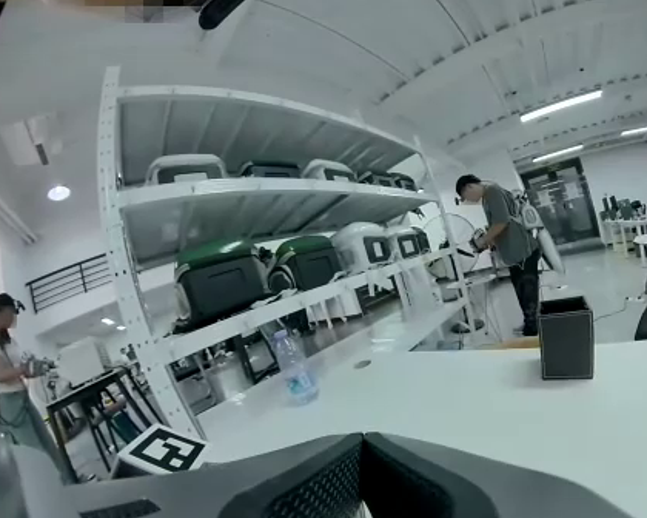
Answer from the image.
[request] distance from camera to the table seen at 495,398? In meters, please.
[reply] about 0.263m
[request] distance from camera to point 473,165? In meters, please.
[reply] about 4.124m
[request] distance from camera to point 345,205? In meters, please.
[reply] about 1.306m
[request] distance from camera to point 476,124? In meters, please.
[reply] about 3.093m
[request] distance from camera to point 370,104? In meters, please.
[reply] about 2.480m
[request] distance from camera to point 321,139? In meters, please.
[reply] about 1.346m
